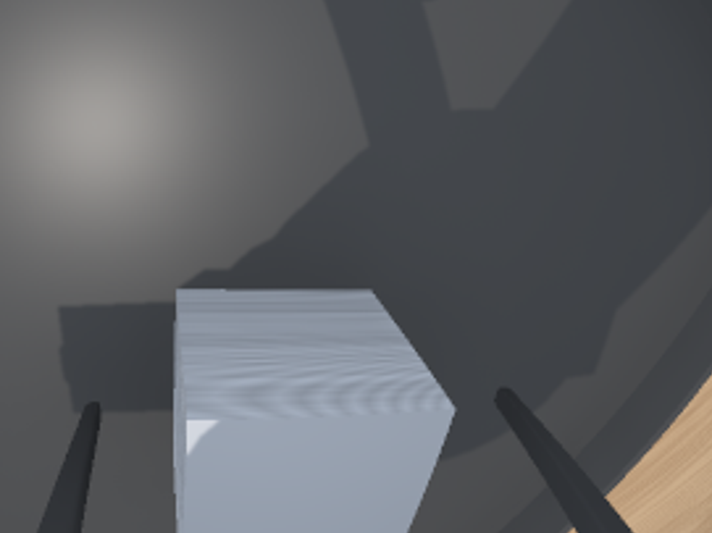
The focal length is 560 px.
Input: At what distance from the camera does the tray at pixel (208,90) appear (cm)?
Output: Roughly 9.6 cm from the viewpoint.
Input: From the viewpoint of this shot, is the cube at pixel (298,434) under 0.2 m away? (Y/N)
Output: Y.
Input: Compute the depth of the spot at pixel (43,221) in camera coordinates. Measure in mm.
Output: 95 mm or so.
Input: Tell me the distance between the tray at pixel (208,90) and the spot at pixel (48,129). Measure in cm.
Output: My estimate is 3.0 cm.
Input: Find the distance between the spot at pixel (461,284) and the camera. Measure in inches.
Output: Depth: 5.2 in.
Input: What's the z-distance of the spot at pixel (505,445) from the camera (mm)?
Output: 162 mm from the camera.
